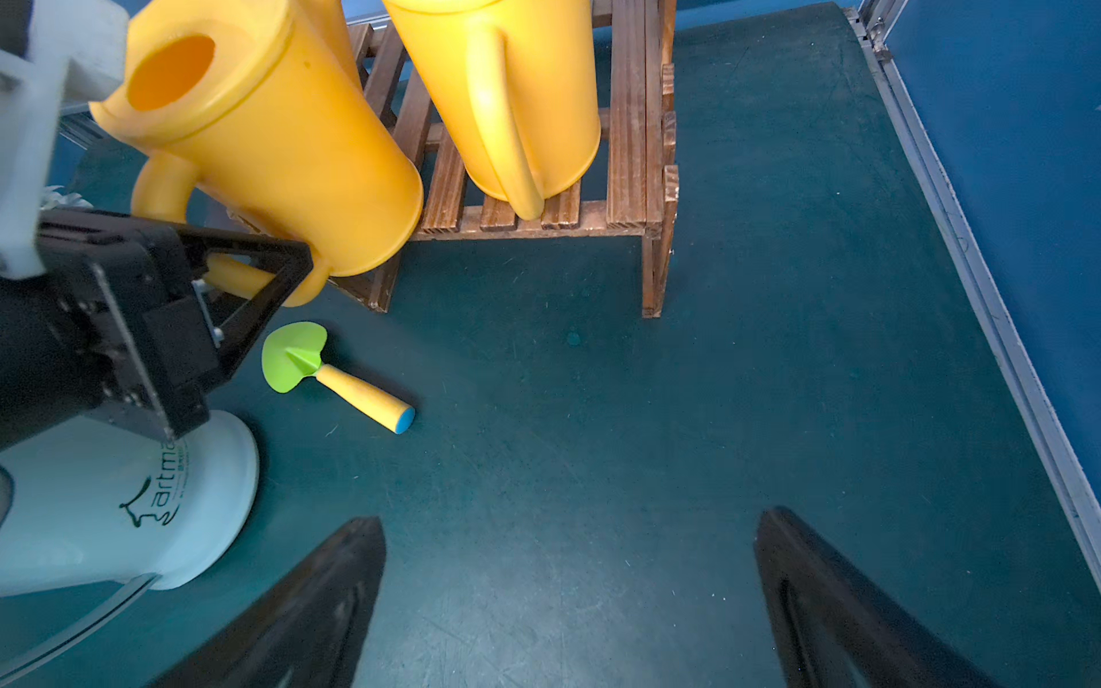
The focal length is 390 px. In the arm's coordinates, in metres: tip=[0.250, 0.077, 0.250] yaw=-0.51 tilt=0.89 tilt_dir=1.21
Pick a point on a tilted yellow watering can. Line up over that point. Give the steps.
Tilted yellow watering can: pixel (268, 137)
Going straight down, the gripper lands at: (604, 522)
Error right in the picture: about -0.127 m
Error up in the picture: about 0.145 m
Picture right, in the arm's axes = (cos(yaw), sin(yaw)) = (cos(-0.51), sin(-0.51)) = (0.873, -0.488)
Picture up, in the arm's axes = (-sin(yaw), cos(yaw)) = (0.488, 0.873)
Move = error right * picture right + error up * picture up = -0.127 * (0.873, -0.488) + 0.145 * (0.488, 0.873) = (-0.040, 0.189) m
New position = tip + move = (0.250, 0.077) + (-0.040, 0.189) = (0.210, 0.266) m
Length of the move = sqrt((-0.040)^2 + 0.189^2) = 0.193 m
Lined up before the move (within 0.02 m)? 0.193 >= 0.02, so no
